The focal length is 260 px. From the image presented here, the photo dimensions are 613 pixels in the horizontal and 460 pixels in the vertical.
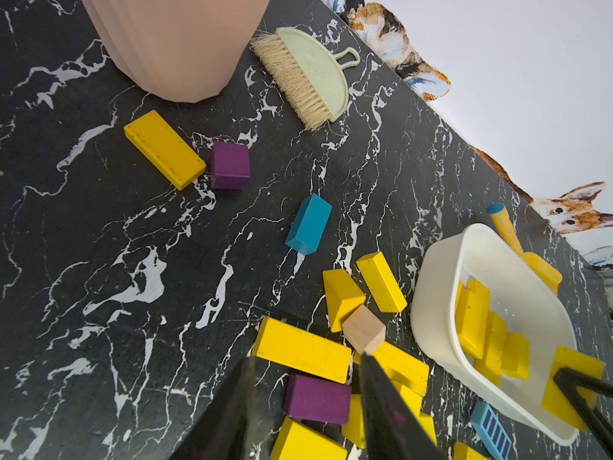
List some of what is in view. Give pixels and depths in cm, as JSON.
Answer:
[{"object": "worktop", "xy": [68, 279], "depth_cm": 17.8}, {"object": "tan block", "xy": [362, 331], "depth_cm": 23.5}]

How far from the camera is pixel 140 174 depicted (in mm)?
212

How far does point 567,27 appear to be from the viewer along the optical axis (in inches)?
12.88

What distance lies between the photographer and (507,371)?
34.3 cm

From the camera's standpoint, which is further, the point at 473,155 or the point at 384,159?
the point at 473,155

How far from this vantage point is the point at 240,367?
91 mm

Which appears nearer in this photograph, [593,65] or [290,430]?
[290,430]

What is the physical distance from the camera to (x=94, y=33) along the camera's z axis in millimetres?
219

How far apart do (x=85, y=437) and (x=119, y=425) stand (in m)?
0.017

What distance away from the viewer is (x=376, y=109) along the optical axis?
1.198 feet

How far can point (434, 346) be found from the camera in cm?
26.8

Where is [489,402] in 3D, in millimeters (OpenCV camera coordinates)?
(220, 193, 311)

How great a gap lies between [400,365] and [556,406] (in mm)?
133

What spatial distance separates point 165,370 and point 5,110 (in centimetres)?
20.6

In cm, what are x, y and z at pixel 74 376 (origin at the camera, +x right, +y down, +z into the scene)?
(-14.9, 8.8, 16.9)

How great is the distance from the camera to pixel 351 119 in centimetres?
33.8

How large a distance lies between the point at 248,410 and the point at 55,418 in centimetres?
17.3

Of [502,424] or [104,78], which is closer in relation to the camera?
[104,78]
